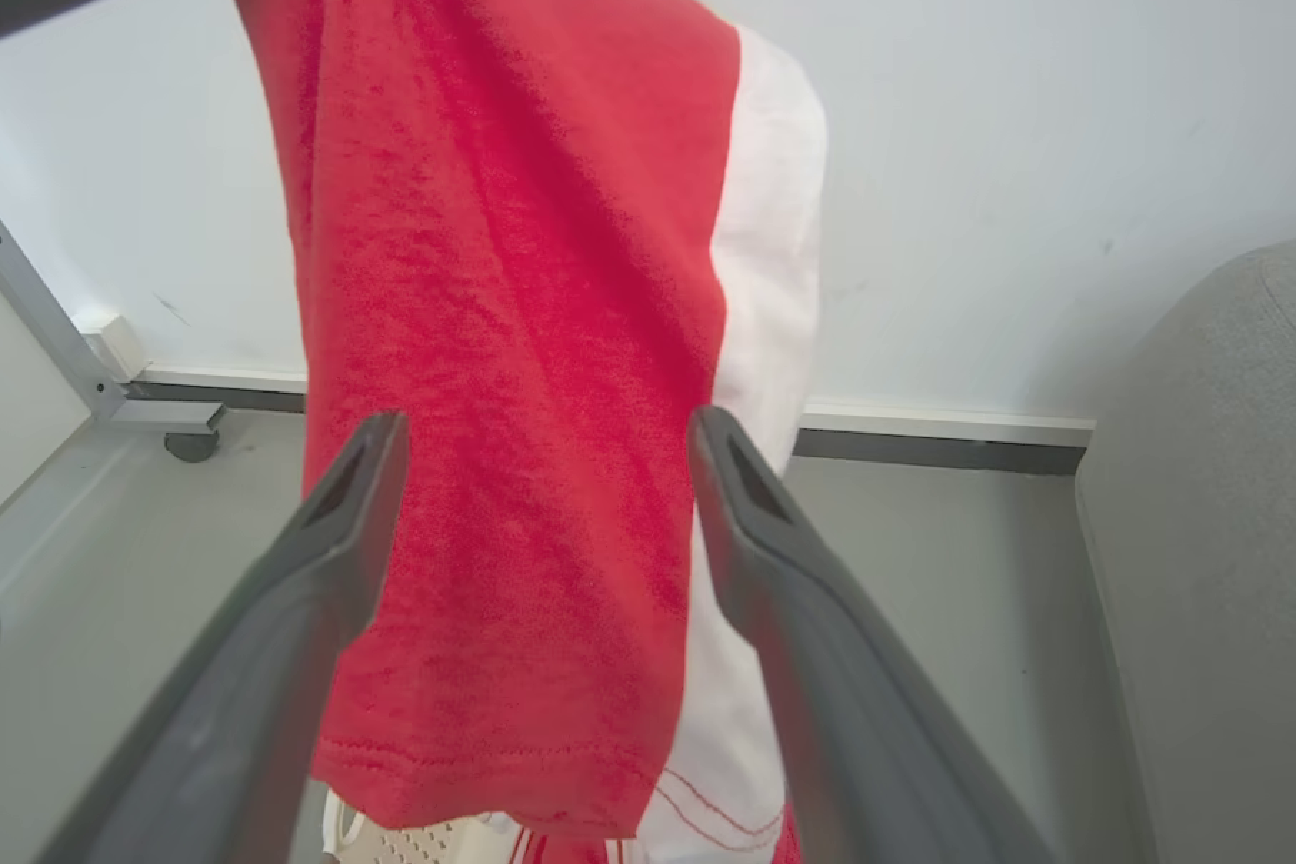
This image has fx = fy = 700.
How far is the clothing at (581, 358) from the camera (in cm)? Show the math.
Real span ≈ 12.0 cm
Opposite edges: (306, 358), (810, 358)
Span in pixels = 810 − 306 = 504 px
Depth = focal length × real span ÷ span in pixels = 700 × 12.0 ÷ 504 = 16.7 cm
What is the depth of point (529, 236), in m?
0.16
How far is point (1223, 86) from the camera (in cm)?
44.4
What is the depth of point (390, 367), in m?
0.15
